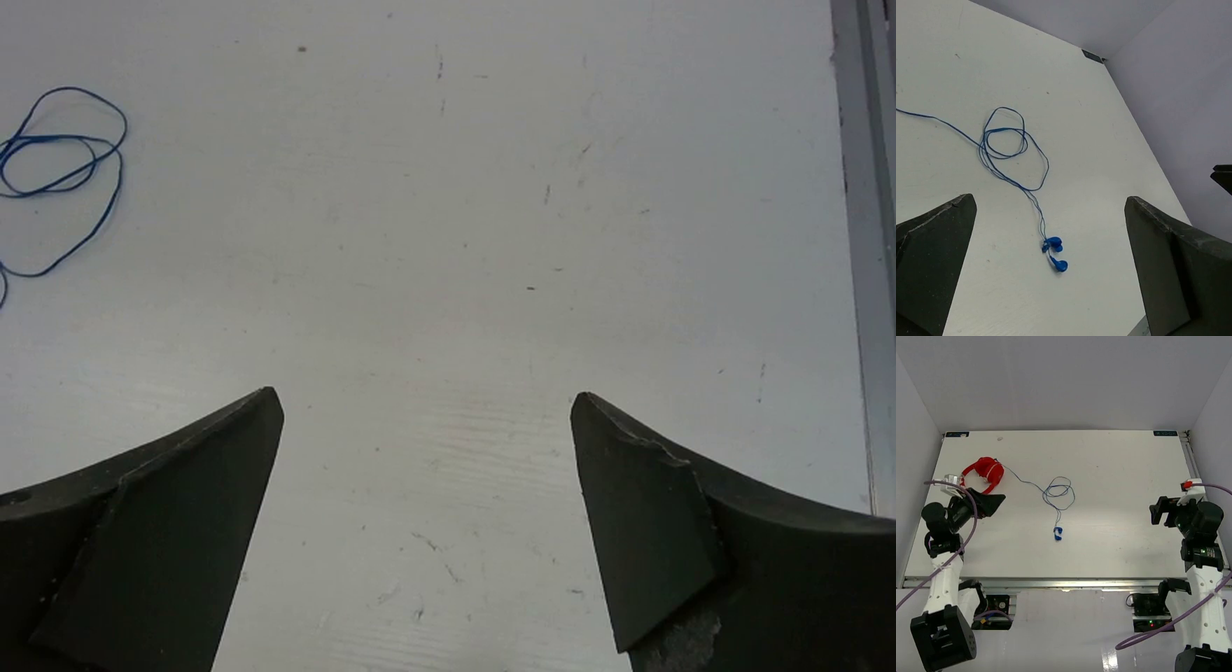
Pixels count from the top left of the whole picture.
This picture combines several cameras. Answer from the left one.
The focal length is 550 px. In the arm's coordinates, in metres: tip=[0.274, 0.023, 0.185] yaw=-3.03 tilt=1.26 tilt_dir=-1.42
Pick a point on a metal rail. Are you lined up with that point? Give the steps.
Metal rail: pixel (868, 211)
Spot straight below the gripper: (465, 482)
Error right in the image: about 0.256 m
Error up in the image: about 0.167 m
Image right, in the arm's axes = (cos(yaw), sin(yaw)) = (cos(-3.03), sin(-3.03)) = (-0.994, -0.111)
Image up, in the arm's axes = (-sin(yaw), cos(yaw)) = (0.111, -0.994)
Move = error right * image right + error up * image up = 0.256 * (-0.994, -0.111) + 0.167 * (0.111, -0.994) = (-0.236, -0.194) m
Target = tip + move = (0.274, 0.023) + (-0.236, -0.194) = (0.038, -0.171) m
Length of the move = sqrt((-0.236)^2 + (-0.194)^2) = 0.306 m
Lined up (within 0.02 m)? 0.306 >= 0.02, so no
